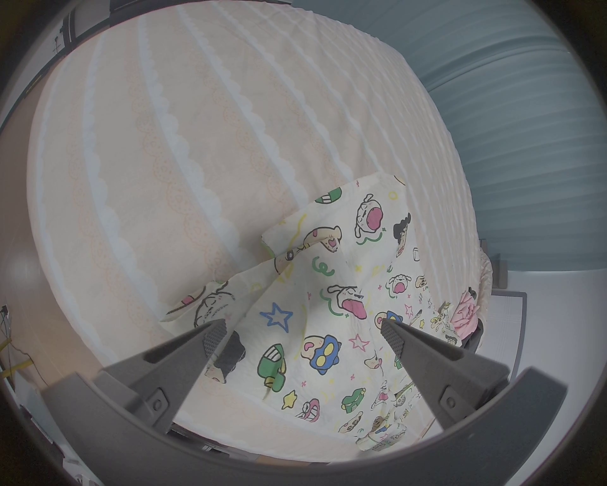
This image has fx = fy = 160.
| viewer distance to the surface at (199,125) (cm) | 11.2 |
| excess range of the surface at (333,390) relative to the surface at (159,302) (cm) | 5.9 |
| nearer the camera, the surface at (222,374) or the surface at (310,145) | surface at (222,374) |
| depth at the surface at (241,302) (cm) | 11.6 |
